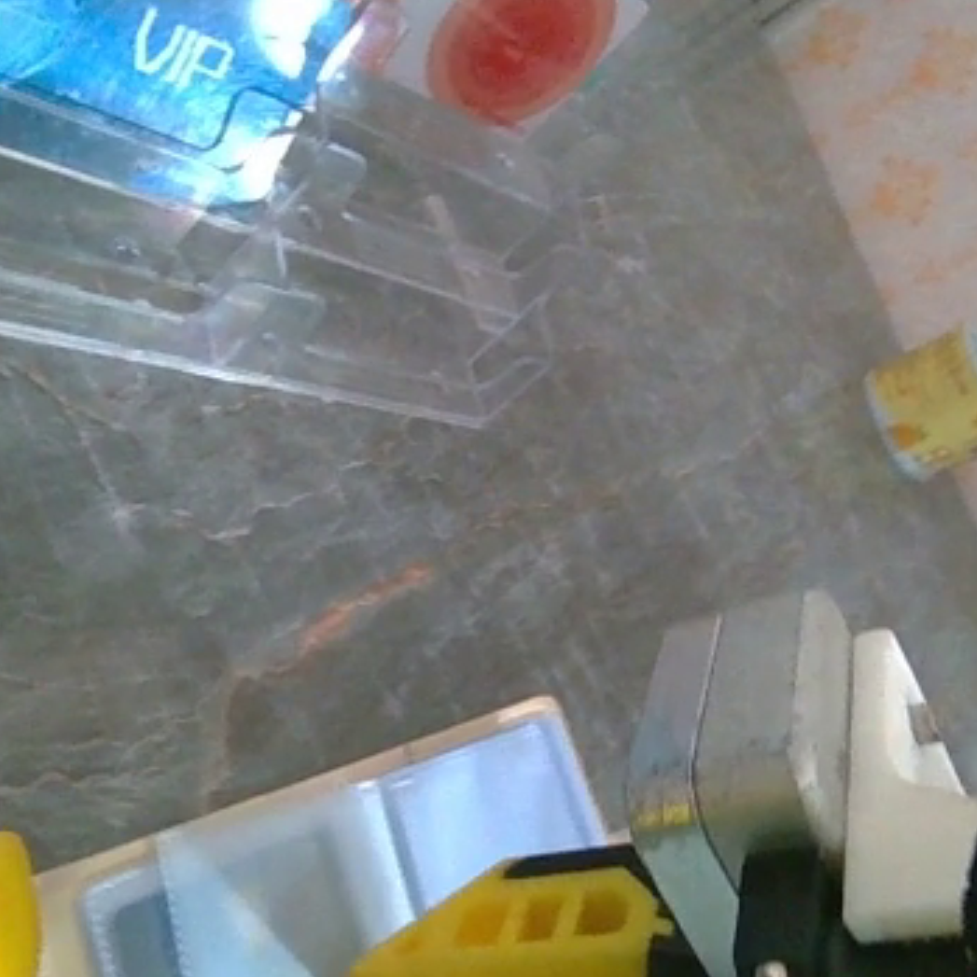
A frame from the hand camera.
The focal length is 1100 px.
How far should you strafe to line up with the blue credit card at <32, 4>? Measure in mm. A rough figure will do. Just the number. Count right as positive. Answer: -84
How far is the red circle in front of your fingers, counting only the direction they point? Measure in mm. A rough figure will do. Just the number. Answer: 239
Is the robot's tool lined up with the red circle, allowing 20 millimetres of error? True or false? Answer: false
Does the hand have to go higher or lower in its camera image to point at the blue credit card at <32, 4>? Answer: up
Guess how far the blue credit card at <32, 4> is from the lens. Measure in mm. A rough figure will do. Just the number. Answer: 197
